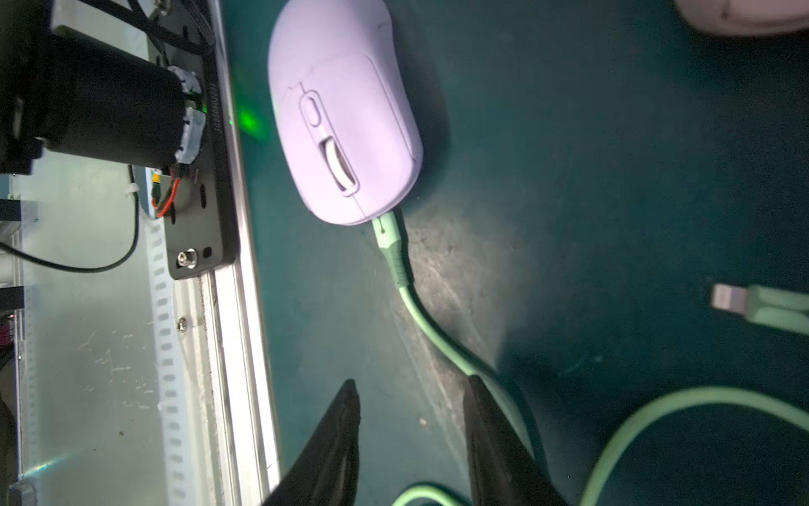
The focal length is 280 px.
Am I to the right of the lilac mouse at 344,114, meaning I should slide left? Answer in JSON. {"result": true}
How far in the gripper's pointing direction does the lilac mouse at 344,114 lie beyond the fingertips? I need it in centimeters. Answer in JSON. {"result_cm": 5.7}
